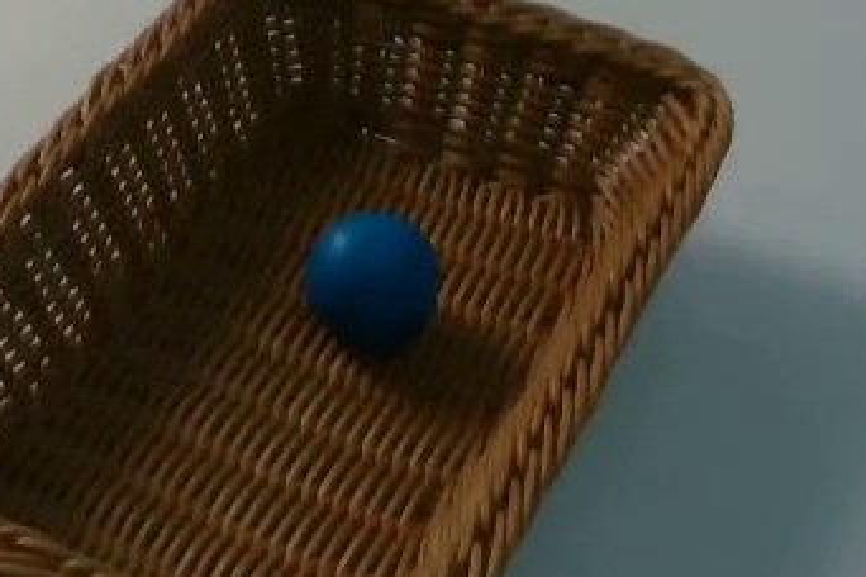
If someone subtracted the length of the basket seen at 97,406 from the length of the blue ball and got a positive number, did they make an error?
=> yes
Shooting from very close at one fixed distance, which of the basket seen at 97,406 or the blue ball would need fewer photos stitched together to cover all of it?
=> the blue ball
